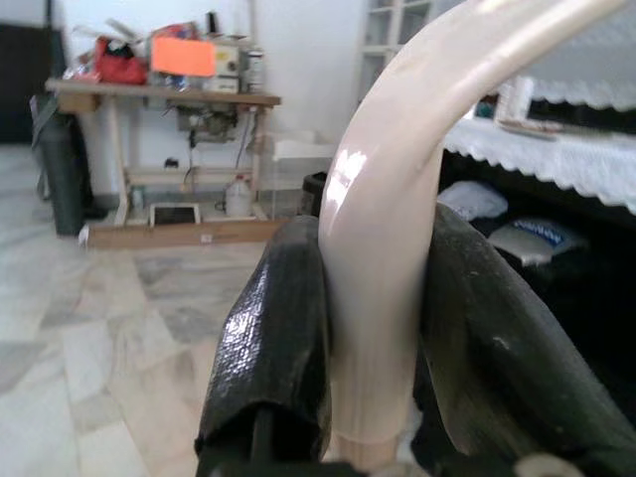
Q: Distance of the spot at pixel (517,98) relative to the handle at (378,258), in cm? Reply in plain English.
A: The distance of the handle at (378,258) from the spot at pixel (517,98) is about 138.7 centimetres.
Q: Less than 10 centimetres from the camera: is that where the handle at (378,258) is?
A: yes
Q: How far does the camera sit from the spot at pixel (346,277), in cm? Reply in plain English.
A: The distance from the camera to the spot at pixel (346,277) is 7.2 centimetres.
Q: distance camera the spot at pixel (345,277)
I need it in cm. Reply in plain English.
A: As far as I can tell, the spot at pixel (345,277) is 7.3 centimetres from the camera.
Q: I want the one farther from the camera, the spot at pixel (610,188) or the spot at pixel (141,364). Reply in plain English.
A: Between the spot at pixel (610,188) and the spot at pixel (141,364), the one lying at greater depth is the spot at pixel (141,364).
